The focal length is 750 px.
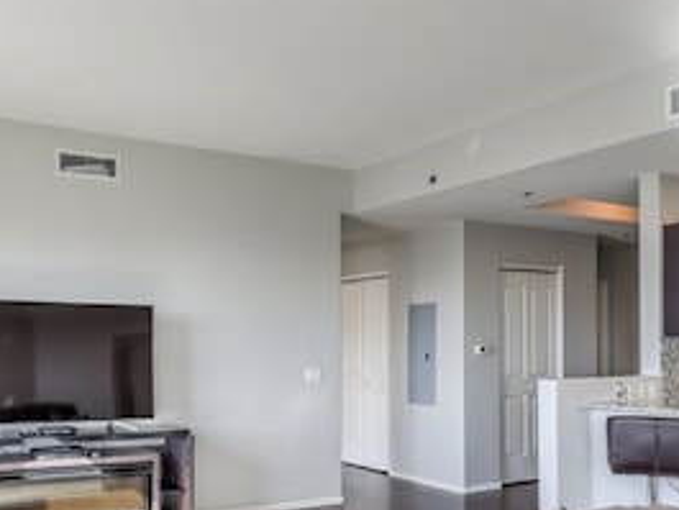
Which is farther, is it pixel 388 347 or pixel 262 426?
pixel 388 347

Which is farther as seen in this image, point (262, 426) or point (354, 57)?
point (262, 426)

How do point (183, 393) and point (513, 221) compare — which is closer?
point (183, 393)

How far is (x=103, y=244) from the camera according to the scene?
5.04m

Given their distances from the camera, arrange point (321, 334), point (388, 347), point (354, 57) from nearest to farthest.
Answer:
1. point (354, 57)
2. point (321, 334)
3. point (388, 347)

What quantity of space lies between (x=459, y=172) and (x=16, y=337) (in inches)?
124

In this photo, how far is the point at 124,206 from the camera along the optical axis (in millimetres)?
5170

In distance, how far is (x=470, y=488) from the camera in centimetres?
659

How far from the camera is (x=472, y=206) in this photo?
6.20 meters

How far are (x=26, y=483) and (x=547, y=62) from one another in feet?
12.2

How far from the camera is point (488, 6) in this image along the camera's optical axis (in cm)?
355

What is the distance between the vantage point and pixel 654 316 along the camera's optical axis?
5.00 m

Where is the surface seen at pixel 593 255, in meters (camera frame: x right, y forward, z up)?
(2.47, 7.94, -0.06)

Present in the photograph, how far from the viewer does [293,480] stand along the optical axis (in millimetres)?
5705

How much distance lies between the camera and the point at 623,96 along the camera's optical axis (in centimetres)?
441

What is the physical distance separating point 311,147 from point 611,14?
2.47 m

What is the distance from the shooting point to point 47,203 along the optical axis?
4859 mm

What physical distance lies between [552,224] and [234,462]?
12.2 feet

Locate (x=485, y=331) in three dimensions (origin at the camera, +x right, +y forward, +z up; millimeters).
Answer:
(1269, 6894, -723)

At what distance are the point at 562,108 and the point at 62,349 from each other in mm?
3346

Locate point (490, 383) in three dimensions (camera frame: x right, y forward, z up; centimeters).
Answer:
(133, 690, -119)

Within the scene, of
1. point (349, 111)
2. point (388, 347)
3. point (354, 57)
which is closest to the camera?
point (354, 57)

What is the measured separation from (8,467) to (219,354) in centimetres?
187
